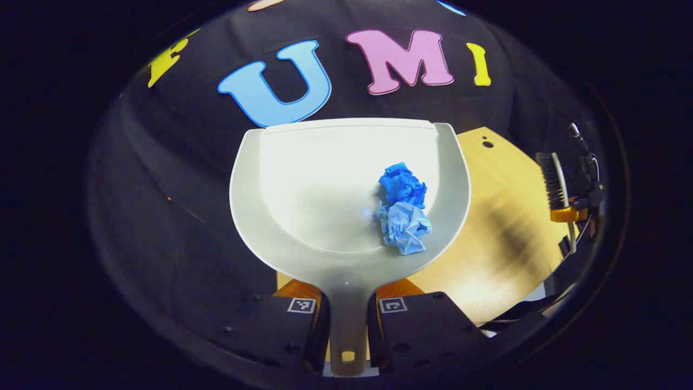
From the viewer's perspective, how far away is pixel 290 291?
0.283ft

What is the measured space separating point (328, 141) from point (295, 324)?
0.15 m

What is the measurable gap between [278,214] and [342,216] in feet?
0.19

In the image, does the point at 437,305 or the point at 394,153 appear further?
the point at 394,153

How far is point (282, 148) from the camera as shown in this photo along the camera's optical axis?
5.80 inches

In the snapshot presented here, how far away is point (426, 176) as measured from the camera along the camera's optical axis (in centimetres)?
14.4

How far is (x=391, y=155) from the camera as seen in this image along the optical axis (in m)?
0.14

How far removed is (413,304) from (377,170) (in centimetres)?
11.9

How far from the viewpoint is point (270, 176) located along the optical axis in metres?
0.15

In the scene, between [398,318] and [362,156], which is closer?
[398,318]

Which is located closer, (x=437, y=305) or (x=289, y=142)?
(x=437, y=305)

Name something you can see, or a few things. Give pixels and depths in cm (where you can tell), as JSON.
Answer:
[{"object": "white dustpan", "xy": [303, 179], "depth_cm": 14.8}, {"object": "small broom", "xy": [553, 182]}, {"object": "wooden desktop", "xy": [509, 217]}]

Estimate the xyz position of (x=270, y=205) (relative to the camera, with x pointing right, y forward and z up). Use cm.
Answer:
(-6.8, 14.5, -0.8)

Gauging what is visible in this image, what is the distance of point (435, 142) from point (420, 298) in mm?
147

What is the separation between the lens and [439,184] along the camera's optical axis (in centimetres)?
14.2

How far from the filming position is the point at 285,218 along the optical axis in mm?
145

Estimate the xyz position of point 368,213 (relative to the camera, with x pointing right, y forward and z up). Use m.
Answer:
(0.019, 0.146, -0.015)

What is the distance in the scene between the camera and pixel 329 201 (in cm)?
14.8
